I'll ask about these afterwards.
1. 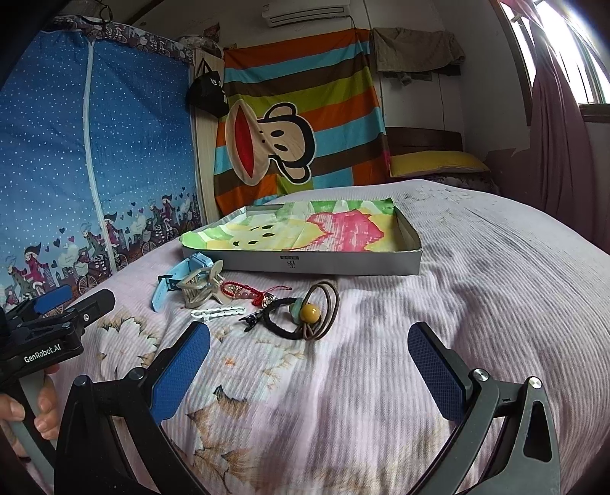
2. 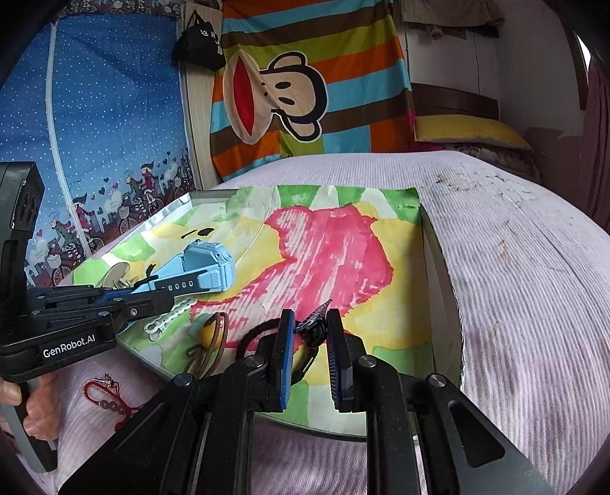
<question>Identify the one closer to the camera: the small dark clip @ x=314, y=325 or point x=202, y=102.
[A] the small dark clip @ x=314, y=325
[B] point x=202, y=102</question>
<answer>A</answer>
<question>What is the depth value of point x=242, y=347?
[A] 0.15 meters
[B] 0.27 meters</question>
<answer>A</answer>
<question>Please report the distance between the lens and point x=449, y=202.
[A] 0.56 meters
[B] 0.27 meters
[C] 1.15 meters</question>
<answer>B</answer>
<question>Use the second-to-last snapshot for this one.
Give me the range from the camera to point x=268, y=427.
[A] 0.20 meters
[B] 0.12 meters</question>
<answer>B</answer>
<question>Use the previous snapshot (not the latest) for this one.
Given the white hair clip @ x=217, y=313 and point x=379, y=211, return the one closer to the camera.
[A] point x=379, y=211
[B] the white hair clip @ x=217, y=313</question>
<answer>B</answer>
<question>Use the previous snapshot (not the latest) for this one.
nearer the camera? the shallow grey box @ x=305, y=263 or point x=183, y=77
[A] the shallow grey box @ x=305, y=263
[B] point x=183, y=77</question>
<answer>A</answer>
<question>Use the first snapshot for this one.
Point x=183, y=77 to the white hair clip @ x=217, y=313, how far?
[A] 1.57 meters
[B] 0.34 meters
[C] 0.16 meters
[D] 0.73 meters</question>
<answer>A</answer>
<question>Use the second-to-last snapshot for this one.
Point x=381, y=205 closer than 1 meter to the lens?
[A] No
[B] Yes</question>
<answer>B</answer>
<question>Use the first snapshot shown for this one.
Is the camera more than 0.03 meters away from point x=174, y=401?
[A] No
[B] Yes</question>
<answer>B</answer>
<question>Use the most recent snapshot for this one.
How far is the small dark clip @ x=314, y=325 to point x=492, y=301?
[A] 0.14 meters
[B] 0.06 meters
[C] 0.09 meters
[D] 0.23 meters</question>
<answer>A</answer>
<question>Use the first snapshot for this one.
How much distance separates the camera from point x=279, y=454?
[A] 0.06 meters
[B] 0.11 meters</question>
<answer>B</answer>
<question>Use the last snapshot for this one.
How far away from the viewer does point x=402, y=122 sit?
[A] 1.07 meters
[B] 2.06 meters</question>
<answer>A</answer>
